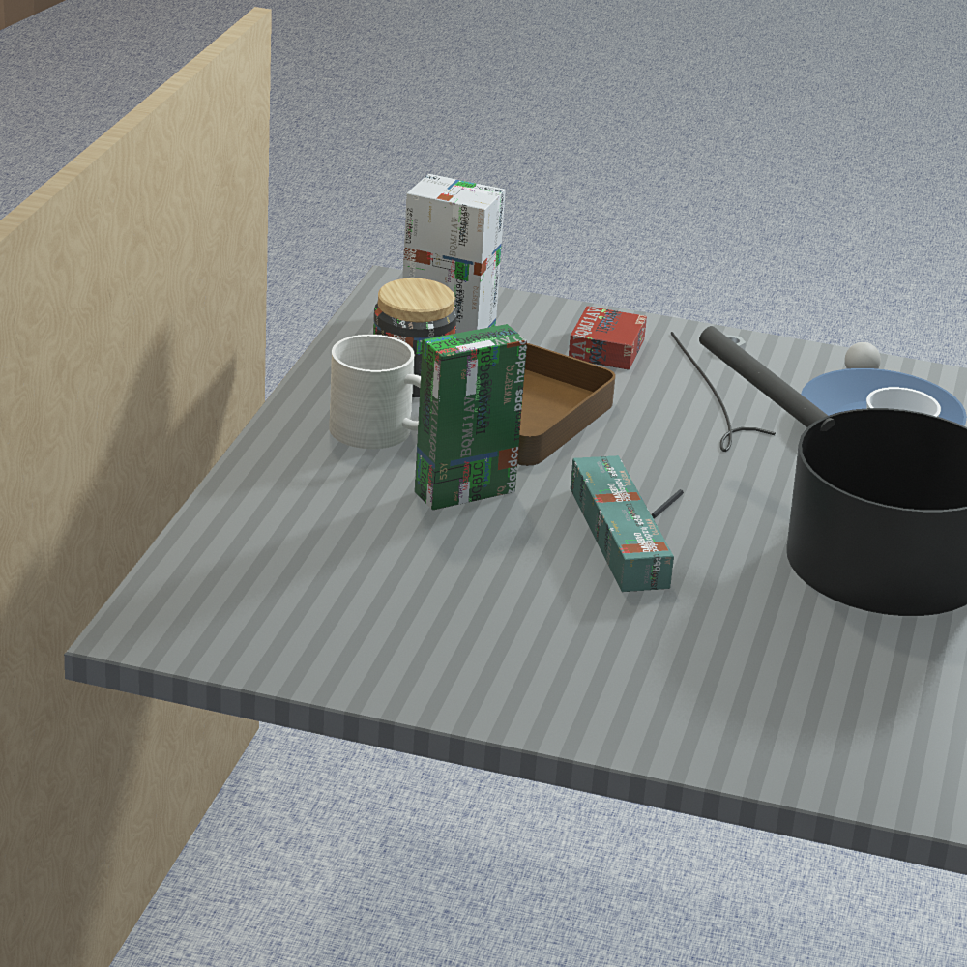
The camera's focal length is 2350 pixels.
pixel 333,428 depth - 2.42 metres
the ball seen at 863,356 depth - 2.59 metres
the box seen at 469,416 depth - 2.27 metres
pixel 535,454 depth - 2.39 metres
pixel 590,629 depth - 2.14 metres
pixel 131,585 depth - 2.15 metres
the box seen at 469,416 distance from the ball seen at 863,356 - 0.54 metres
